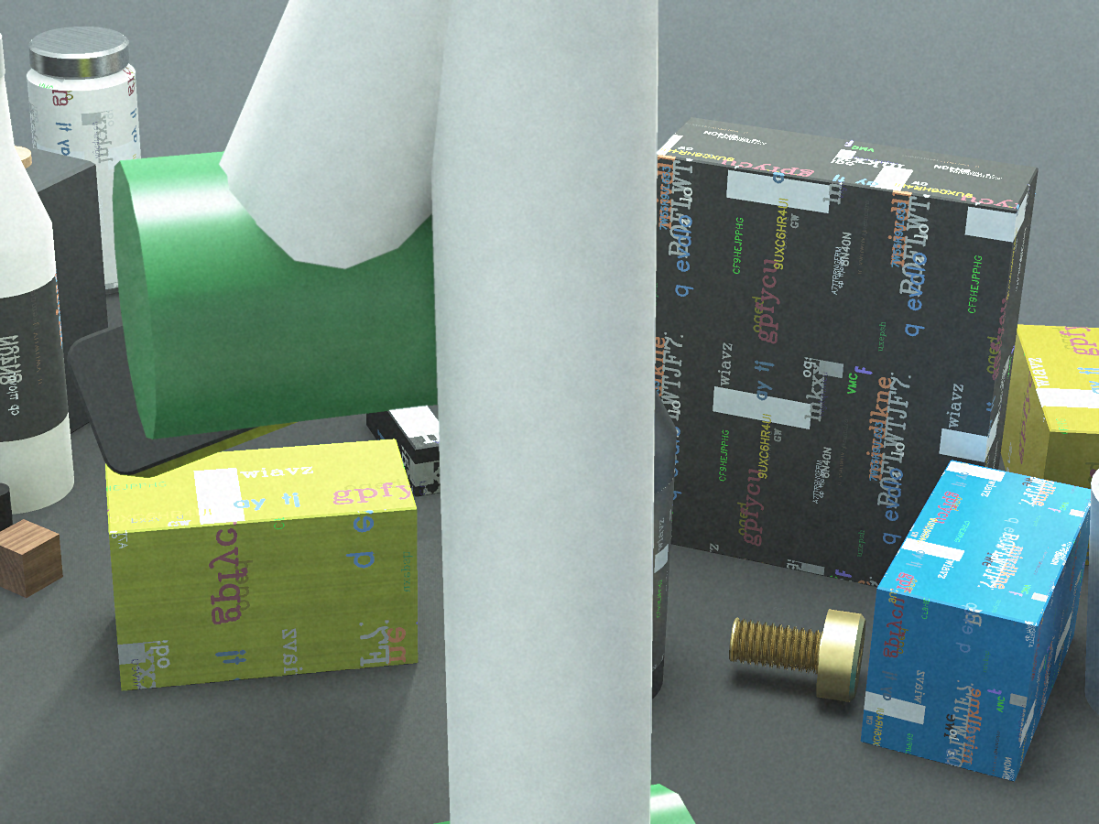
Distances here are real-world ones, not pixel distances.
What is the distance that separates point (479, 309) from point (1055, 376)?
1.962 feet

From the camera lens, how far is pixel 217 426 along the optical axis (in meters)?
0.555

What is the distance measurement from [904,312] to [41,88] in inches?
21.43

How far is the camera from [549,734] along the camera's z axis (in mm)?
562

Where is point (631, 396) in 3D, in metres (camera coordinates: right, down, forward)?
(0.020, -0.004, 0.538)

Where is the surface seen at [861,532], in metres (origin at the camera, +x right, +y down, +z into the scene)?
(0.145, 0.056, 1.012)

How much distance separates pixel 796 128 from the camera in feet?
5.164

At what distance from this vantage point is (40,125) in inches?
49.24

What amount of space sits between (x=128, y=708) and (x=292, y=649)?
73mm

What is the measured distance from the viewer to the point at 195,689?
0.934 metres

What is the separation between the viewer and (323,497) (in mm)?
926

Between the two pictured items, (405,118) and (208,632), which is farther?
(208,632)

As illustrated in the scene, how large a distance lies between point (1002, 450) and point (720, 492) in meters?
0.191

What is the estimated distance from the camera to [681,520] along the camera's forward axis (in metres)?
1.044

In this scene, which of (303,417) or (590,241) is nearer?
(590,241)

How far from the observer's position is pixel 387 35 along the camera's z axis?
19.96 inches

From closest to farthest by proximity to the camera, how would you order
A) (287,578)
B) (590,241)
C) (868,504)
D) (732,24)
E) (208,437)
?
(590,241) < (208,437) < (287,578) < (868,504) < (732,24)

